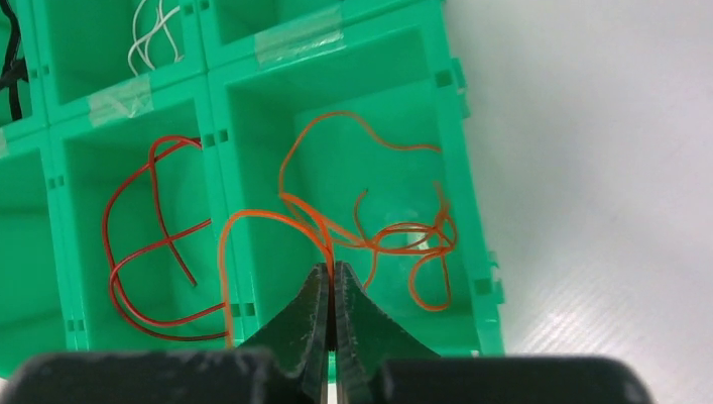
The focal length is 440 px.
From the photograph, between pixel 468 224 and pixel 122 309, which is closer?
pixel 468 224

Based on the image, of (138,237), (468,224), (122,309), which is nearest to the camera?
(468,224)

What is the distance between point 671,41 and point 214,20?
0.772 feet

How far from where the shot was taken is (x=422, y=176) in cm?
26.6

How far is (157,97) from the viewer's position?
234mm

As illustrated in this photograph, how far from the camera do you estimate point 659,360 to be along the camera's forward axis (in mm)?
231

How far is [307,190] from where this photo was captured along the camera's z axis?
0.938ft

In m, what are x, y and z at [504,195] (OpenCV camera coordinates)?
(0.085, -0.004, 0.256)

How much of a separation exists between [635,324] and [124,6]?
400mm

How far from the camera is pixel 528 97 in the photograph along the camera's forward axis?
0.253 m

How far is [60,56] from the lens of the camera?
266 millimetres

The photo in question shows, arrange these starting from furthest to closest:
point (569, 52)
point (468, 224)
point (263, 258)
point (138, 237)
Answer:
point (138, 237) > point (569, 52) > point (263, 258) > point (468, 224)

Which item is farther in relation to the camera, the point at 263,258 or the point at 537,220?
the point at 537,220

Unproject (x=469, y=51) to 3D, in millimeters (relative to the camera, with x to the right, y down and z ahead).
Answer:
(66, -89, 264)

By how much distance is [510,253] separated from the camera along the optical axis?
0.254 metres

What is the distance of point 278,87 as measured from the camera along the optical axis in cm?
23.4

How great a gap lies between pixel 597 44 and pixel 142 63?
1.012 ft

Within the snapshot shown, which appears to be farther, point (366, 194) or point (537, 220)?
point (366, 194)

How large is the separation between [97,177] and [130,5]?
149 mm

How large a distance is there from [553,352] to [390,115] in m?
0.167

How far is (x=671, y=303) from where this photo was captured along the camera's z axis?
23.0 cm

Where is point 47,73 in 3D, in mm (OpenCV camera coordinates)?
(-193, -80, 264)
